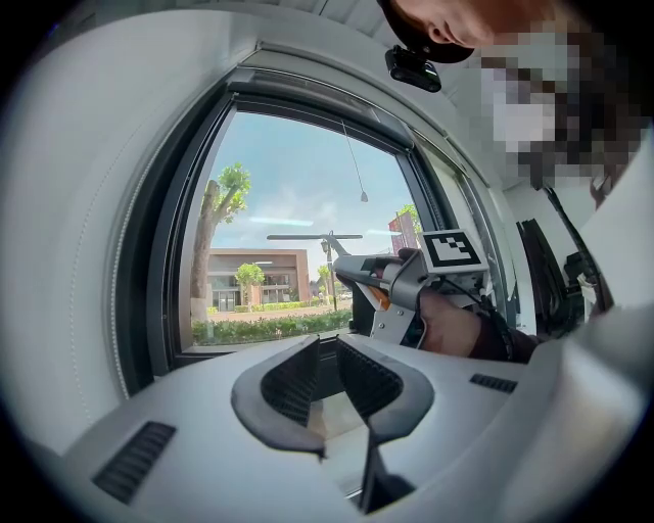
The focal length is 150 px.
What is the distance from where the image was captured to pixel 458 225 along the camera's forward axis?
1.749 ft

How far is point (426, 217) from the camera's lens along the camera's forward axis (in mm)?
585

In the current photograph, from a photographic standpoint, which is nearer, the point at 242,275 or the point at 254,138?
the point at 242,275

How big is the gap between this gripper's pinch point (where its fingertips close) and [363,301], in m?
0.118

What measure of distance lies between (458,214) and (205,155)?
6.232 ft

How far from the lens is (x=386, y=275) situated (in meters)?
0.175

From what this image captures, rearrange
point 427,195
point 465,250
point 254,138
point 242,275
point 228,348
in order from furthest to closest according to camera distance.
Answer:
point 427,195 > point 254,138 > point 242,275 > point 228,348 > point 465,250

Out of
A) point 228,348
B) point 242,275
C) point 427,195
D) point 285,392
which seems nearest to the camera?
point 285,392

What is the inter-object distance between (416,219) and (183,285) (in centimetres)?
78.5

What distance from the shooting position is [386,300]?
18.5 cm

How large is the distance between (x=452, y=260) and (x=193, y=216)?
16.49 inches

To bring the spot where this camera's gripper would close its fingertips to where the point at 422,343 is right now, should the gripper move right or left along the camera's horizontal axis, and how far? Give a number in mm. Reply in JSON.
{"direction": "right", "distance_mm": 86}

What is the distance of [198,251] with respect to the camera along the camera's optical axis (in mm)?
272

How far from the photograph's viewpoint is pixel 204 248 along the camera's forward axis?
0.279 meters

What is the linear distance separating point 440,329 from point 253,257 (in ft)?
1.125

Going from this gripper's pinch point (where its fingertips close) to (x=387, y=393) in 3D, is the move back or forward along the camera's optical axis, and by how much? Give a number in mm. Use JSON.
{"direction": "back", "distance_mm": 54}

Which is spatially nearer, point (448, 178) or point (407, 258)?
point (407, 258)

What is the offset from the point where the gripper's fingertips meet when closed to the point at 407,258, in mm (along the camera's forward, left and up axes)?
(53, -83, 54)

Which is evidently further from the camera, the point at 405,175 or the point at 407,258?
the point at 405,175

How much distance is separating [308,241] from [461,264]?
31.9 centimetres

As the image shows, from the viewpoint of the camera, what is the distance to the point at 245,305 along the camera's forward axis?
285 millimetres

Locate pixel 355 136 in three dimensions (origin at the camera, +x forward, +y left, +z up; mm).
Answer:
(538, -119, 516)

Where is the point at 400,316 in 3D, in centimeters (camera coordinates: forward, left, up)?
(14.0, -7.3, -5.6)

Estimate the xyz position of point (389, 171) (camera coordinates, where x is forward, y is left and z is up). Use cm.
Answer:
(62.7, -29.2, 41.1)

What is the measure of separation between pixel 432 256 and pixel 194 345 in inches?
15.26

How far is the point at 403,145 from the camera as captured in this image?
0.611m

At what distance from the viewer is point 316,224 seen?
407mm
